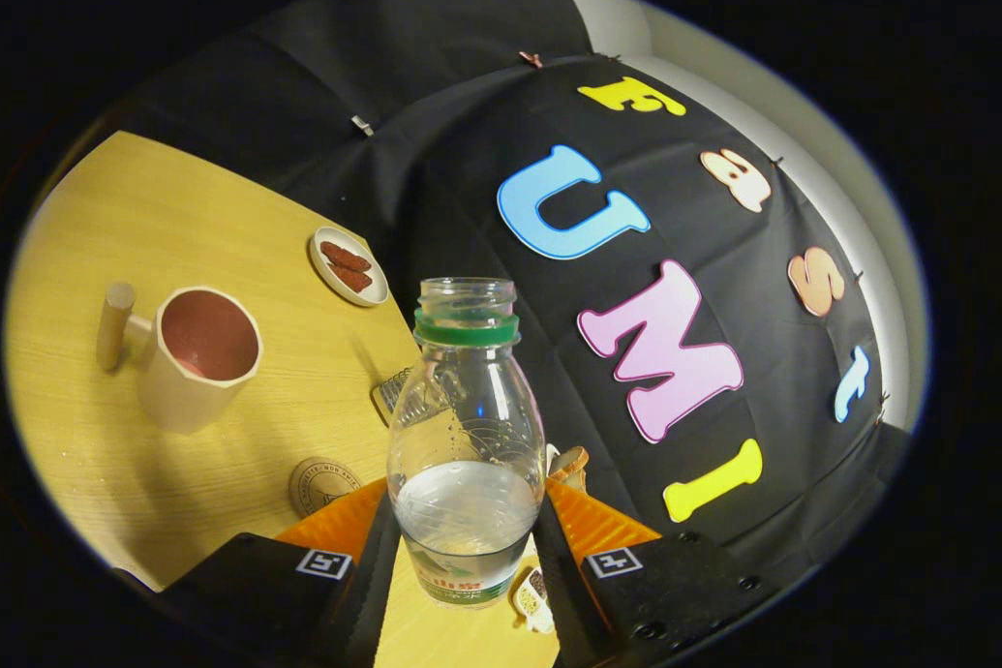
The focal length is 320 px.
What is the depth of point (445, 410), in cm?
9.5
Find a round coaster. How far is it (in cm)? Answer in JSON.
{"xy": [322, 484], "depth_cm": 25.2}
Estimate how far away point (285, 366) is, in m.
0.325
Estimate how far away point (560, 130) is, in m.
0.645
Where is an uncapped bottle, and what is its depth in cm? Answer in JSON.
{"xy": [465, 435], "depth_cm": 9.4}
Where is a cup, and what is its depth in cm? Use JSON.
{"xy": [197, 360], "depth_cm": 18.9}
